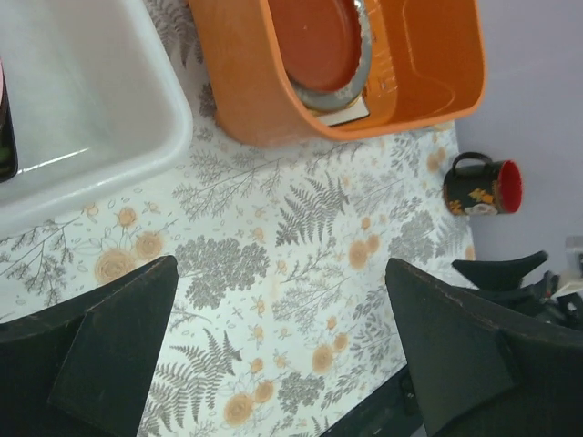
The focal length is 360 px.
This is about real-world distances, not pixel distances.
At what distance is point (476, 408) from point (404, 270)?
54mm

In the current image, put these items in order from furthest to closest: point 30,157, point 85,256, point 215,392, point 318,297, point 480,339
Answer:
point 318,297 → point 215,392 → point 85,256 → point 30,157 → point 480,339

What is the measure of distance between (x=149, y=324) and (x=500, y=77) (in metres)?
0.84

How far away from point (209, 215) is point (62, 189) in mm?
205

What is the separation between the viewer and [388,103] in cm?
59.7

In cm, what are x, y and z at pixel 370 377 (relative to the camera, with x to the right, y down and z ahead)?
(14.5, 26.2, 59.8)

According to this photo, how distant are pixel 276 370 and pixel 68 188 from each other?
0.36 meters

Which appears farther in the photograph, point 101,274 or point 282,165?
point 282,165

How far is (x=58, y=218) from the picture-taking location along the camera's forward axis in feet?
1.12

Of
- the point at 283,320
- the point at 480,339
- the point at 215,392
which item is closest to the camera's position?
the point at 480,339

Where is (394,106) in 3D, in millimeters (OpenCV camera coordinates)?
(187, -194, 602)

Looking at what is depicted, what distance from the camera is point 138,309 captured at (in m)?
0.11

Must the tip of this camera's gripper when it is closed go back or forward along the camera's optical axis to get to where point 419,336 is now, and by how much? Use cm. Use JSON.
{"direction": "back", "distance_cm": 3.5}

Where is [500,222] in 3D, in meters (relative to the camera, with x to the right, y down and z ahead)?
(0.483, 0.002, 0.792)

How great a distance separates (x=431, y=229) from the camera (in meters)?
0.71

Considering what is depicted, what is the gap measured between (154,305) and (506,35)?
843 mm

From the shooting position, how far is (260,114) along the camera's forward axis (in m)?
0.35

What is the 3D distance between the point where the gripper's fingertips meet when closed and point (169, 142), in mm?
180

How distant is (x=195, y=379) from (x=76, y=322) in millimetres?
380

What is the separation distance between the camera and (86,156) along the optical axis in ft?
1.16

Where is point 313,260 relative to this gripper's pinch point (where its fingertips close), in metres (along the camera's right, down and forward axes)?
(0.045, 0.040, 0.381)

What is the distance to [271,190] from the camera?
487mm

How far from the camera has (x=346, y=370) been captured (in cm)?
56.4

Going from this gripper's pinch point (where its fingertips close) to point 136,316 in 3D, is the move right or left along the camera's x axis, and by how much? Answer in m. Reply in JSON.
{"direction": "left", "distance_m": 0.044}

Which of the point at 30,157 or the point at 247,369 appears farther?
the point at 247,369

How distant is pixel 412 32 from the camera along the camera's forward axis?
0.56m

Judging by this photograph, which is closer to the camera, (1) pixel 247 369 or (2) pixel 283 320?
(1) pixel 247 369
